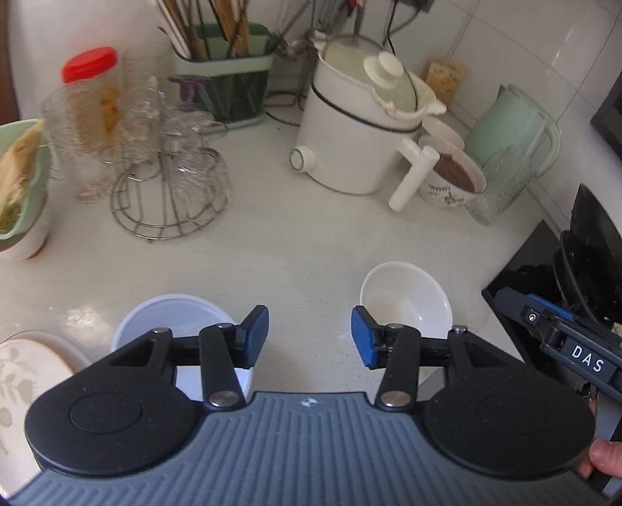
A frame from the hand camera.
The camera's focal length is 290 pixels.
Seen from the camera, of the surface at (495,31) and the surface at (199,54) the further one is the surface at (495,31).
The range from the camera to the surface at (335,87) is 32.1 cm.
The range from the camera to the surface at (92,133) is 27.9 cm.
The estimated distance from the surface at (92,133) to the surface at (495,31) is 102.4 cm.
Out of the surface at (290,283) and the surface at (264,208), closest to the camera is the surface at (290,283).
